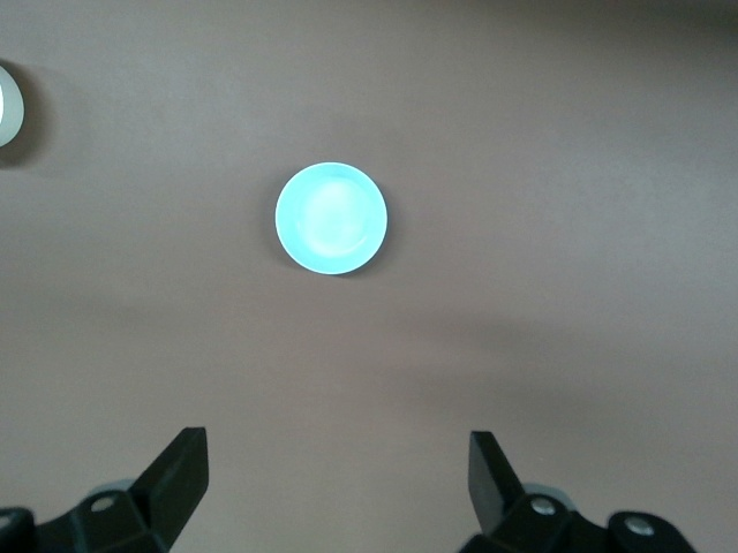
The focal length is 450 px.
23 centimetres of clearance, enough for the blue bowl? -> yes
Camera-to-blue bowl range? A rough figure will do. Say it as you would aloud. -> fifty-two centimetres
